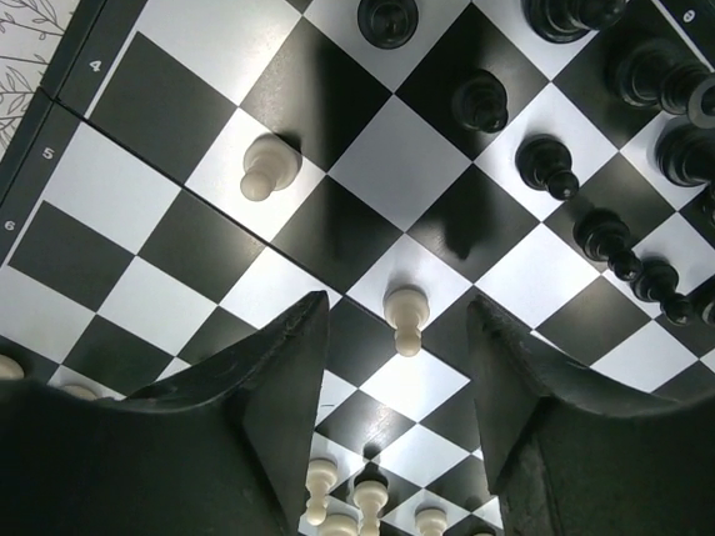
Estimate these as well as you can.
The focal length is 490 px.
**Question:** With image rows numbered from the top starting at zero, is the row number of the white pawn at (273, 161) smaller than that of the cream-white pawn at (323, 474)?
**Answer:** yes

**Question:** Towing the white pawn at (273, 161) and the cream-white pawn at (323, 474) away from the lens together, is the white pawn at (273, 161) the trailing one?
**Answer:** yes

**Question:** Would the camera flash's light be weaker by the time it reached the white pawn at (273, 161) than at the cream-white pawn at (323, 474)?
**Answer:** no

